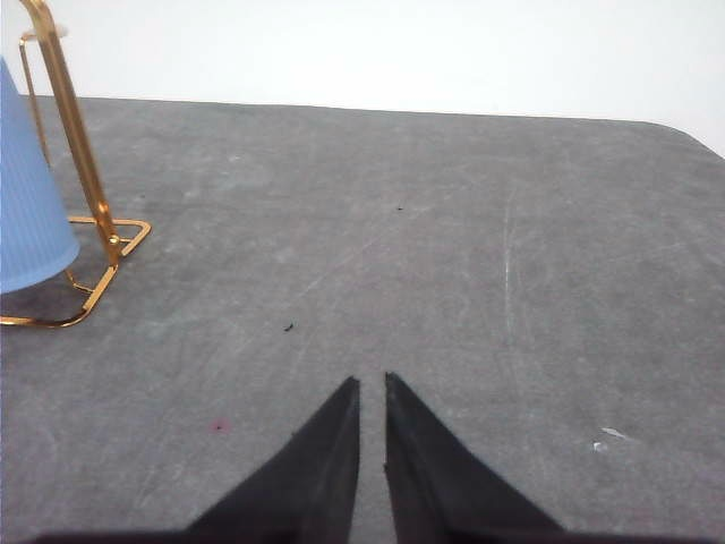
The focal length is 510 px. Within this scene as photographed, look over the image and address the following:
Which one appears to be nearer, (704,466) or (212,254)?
(704,466)

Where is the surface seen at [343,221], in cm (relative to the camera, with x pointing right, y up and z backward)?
(-2.4, 4.1, -43.0)

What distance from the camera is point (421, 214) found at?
0.446 meters

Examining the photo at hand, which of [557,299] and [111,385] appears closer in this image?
[111,385]

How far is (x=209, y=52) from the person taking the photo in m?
0.658

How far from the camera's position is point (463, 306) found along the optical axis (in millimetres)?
339

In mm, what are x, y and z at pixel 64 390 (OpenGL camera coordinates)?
(-159, -62, -266)

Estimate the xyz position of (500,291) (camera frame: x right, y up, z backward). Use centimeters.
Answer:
(8.8, -1.5, -35.4)

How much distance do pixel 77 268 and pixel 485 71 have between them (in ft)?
1.728

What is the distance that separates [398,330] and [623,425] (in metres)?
0.131

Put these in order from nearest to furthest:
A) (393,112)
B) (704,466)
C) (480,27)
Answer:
(704,466) → (480,27) → (393,112)

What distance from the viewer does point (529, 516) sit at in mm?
70

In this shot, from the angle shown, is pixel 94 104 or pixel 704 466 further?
pixel 94 104

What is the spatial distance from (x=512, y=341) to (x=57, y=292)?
0.291m

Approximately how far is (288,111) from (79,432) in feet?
1.680

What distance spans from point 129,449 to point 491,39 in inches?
23.76

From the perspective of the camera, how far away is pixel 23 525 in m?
0.206

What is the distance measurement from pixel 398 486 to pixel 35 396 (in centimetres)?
24.0

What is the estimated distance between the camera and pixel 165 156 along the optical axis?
52.7cm

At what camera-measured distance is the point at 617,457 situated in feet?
0.806

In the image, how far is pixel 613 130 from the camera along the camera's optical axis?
65.8cm

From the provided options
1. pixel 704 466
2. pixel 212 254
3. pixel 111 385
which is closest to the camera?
pixel 704 466

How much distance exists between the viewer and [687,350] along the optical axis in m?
0.311
